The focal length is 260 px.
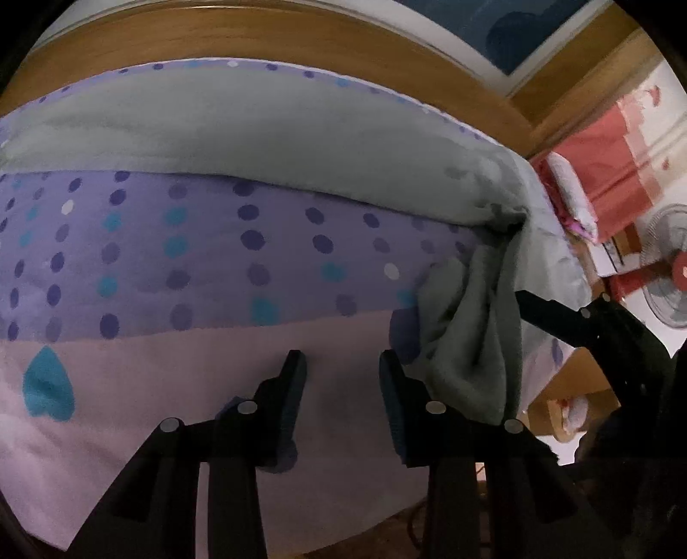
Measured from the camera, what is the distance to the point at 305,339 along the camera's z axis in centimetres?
14.2

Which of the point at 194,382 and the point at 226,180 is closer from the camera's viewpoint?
the point at 194,382

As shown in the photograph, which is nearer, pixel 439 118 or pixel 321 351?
pixel 321 351

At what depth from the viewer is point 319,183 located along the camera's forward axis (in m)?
0.18

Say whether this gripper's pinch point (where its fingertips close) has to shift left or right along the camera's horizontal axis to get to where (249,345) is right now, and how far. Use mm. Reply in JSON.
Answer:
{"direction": "left", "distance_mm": 47}

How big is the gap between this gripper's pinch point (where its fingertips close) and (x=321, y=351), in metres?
0.02

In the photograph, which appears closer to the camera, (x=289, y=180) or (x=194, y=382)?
(x=194, y=382)

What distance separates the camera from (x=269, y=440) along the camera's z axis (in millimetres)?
67

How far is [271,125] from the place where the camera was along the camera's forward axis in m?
0.18

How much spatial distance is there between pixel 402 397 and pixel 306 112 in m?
0.23

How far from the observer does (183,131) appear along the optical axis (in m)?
0.15

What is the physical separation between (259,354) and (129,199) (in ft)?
0.43

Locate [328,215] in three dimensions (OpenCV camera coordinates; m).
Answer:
(-0.008, -0.049, 0.172)

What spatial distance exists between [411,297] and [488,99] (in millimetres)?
382

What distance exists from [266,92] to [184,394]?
0.25 meters

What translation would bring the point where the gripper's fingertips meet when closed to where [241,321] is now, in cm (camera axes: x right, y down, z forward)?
(-5.2, -1.8, 0.1)

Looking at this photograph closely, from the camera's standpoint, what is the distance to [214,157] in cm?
15.3

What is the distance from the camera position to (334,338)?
0.484 ft

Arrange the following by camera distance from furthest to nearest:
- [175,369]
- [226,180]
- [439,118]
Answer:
[439,118], [226,180], [175,369]

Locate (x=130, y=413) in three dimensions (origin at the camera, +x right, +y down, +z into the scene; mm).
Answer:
(-108, 63, 92)

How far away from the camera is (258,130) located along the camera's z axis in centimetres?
17.3

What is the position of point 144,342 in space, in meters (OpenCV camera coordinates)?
(-0.101, 0.027, 0.108)

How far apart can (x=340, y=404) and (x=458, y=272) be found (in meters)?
0.13

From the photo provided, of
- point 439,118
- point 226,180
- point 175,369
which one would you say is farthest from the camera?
point 439,118

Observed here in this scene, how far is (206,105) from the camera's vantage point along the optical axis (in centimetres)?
16.1

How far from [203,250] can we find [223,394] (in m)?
0.08

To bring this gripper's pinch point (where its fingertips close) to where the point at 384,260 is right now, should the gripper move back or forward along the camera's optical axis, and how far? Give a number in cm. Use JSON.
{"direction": "forward", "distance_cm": 4.5}
